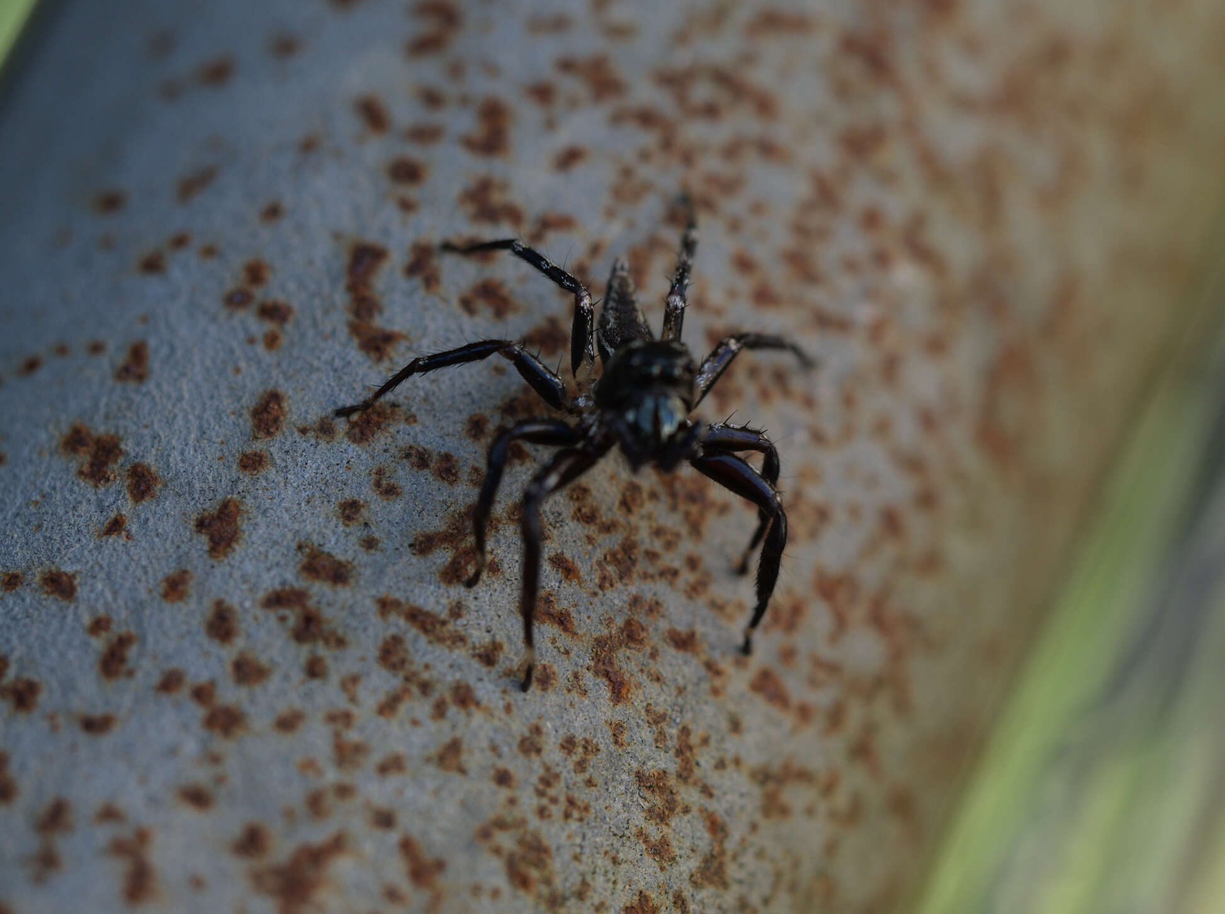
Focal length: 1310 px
Give me the range from the camera to the jumping spider at (622, 414). No need to be exact.
Answer:
~37 mm
Guess how far the surface at (1151, 621) is from the lens. No need to be exact.
Answer:
~45 mm
What's the camera depth reading for the surface at (397, 142)? No need to be exact.
Answer:
~34 mm
Distance of the surface at (64, 144) from the lens? No need to be exact.
Answer:
~35 mm
How far apart are the jumping spider at (622, 414) and the surface at (397, 142) in real space, point to point? No need to be exact.
Answer:
~9 mm
Is the camera more than 70 mm away from the surface at (710, 167)?
Answer:
No
If I drew a straight line from the surface at (1151, 621) to the surface at (710, 167), how long would it be? No need to be exact.
Answer:
~23 mm
